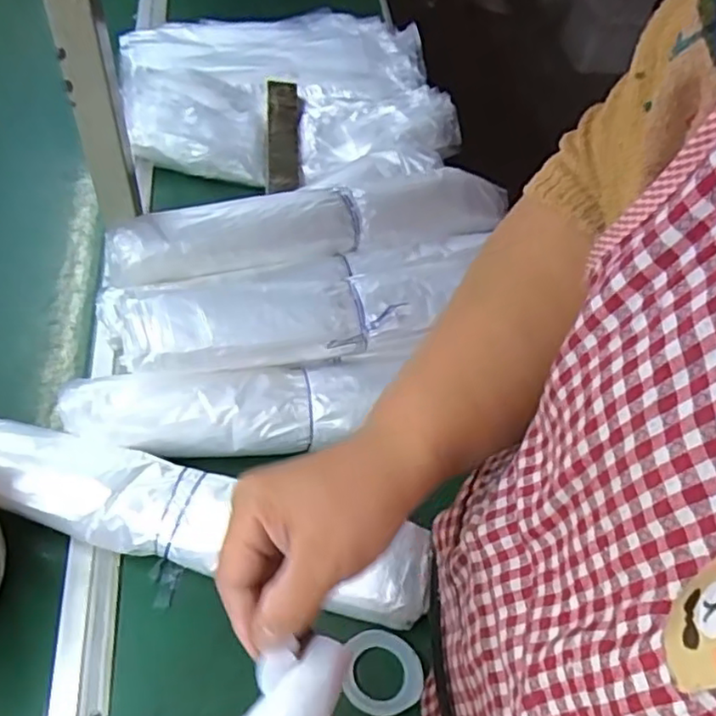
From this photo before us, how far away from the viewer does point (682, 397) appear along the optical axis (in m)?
0.207

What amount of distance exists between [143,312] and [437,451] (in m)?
0.297

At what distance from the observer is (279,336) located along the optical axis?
0.529 m

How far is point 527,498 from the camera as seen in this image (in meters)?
0.282

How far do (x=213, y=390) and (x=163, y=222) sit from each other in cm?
15.3

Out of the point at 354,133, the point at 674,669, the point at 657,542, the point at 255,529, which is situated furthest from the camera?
the point at 354,133

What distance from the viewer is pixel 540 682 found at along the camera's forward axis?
24.0cm

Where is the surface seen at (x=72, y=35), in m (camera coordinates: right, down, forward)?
(-0.198, -0.220, 0.462)

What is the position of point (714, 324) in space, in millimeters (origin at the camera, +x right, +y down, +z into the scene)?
(104, -9, 203)

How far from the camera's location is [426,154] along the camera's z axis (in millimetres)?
791

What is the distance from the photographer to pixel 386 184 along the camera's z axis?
682mm

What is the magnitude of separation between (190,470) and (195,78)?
1.866 feet

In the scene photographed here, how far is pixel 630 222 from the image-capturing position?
262mm

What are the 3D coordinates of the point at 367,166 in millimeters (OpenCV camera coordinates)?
(8, -211, 764)

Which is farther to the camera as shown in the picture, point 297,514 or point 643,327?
point 297,514

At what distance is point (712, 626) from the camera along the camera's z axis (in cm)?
16.8

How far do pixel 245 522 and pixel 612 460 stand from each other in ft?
0.498

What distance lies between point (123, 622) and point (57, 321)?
0.320m

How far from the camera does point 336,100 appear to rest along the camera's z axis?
0.879 metres

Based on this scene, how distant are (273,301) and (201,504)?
0.175 m

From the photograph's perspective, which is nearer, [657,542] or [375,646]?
[657,542]

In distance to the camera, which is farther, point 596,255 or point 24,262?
point 24,262

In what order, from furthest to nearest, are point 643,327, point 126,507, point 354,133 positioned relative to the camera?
point 354,133
point 126,507
point 643,327
